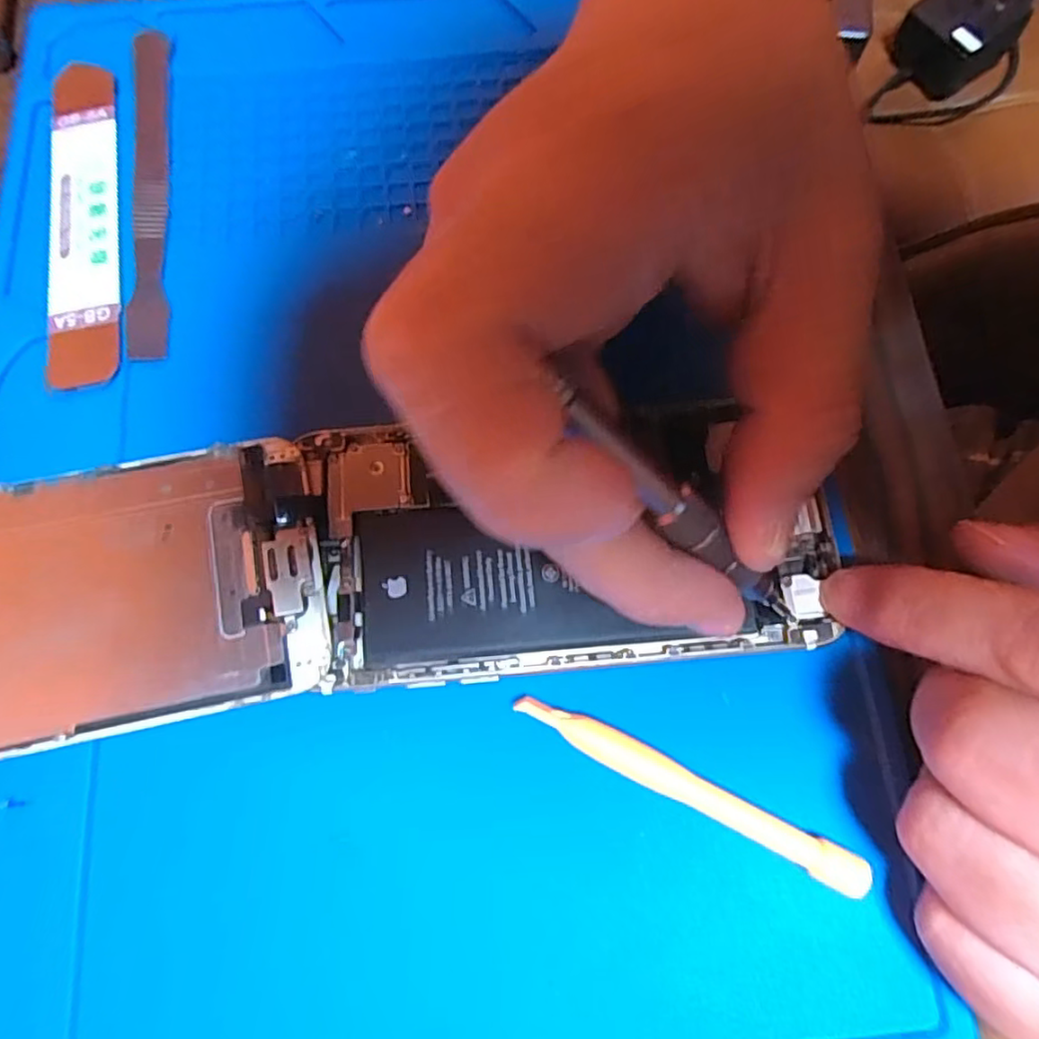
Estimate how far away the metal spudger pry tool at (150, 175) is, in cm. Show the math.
Opposite edges: (148, 30), (148, 361)
Real size across the line of sight ≈ 10.1 cm
Size in pixels = 361 - 30 = 331 px
Focal length ≈ 650 px
Distance = focal length * real size / size in pixels = 650 * 10.1 / 331 = 19.8 cm
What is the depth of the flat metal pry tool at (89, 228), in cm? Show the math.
Opposite edges: (84, 65), (82, 387)
Real size across the line of sight ≈ 9.6 cm
Size in pixels = sqrt((84 - 82)^2 + (387 - 65)^2) = 322 px
Distance = focal length * real size / size in pixels = 650 * 9.6 / 322 = 19.4 cm
